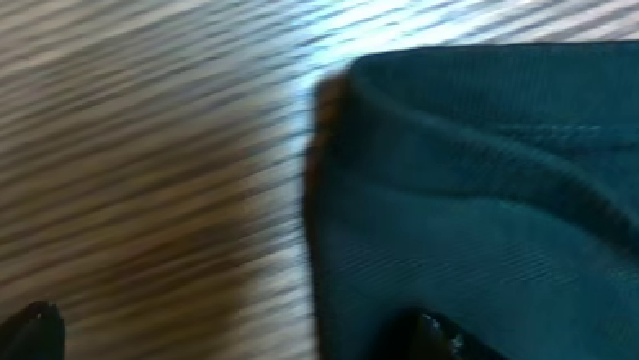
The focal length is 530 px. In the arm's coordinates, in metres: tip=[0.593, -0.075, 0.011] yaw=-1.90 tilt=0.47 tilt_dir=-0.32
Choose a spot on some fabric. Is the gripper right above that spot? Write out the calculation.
Fabric: at (535, 205)
Where the gripper would land: (236, 312)
Gap right in the image ≈ 0.059 m
Gap up in the image ≈ 0.023 m
Image right, in the arm's axes = (cos(yaw), sin(yaw)) = (cos(-1.90), sin(-1.90)) = (-0.323, -0.946)
Image up, in the arm's axes = (-sin(yaw), cos(yaw)) = (0.946, -0.323)
Move = gap right × image right + gap up × image up = 0.059 × (-0.323, -0.946) + 0.023 × (0.946, -0.323) = (0.003, -0.063) m
Goal = tip + move = (0.593, -0.075) + (0.003, -0.063) = (0.596, -0.138) m
Length of the move = √(0.003² + (-0.063)²) = 0.063 m
Lined up (within 0.02 m)? 0.063 ≥ 0.02, so no
